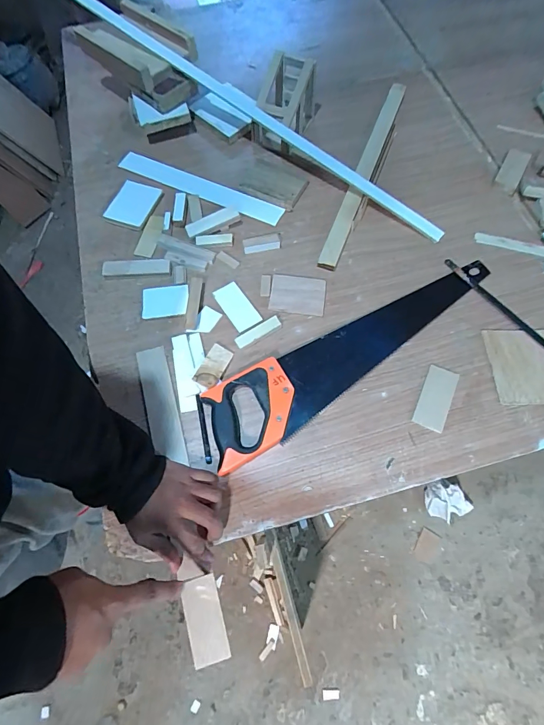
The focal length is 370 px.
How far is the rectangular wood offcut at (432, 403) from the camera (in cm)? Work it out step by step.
Opposite edges: (445, 369), (425, 429)
Physical size ≈ 9.0 cm
Size in pixels = √((445 − 425)² + (429 − 369)²) = 63 px
Distance = focal length × physical size ÷ size in pixels = 370 × 9.0 ÷ 63 = 52.9 cm
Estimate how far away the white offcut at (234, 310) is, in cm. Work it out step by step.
Opposite edges: (221, 287), (252, 327)
Physical size ≈ 8.1 cm
Size in pixels = √((252 − 221)² + (327 − 287)²) = 51 px
Distance = focal length × physical size ÷ size in pixels = 370 × 8.1 ÷ 51 = 58.8 cm
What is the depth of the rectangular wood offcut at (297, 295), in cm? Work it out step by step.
Opposite edges: (270, 292), (325, 299)
Physical size ≈ 9.0 cm
Size in pixels = √((325 − 270)² + (299 − 292)²) = 55 px
Distance = focal length × physical size ÷ size in pixels = 370 × 9.0 ÷ 55 = 60.5 cm
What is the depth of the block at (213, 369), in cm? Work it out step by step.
Opposite edges: (227, 349), (201, 388)
Physical size ≈ 7.0 cm
Size in pixels = √((227 − 201)² + (388 − 349)²) = 47 px
Distance = focal length × physical size ÷ size in pixels = 370 × 7.0 ÷ 47 = 55.1 cm
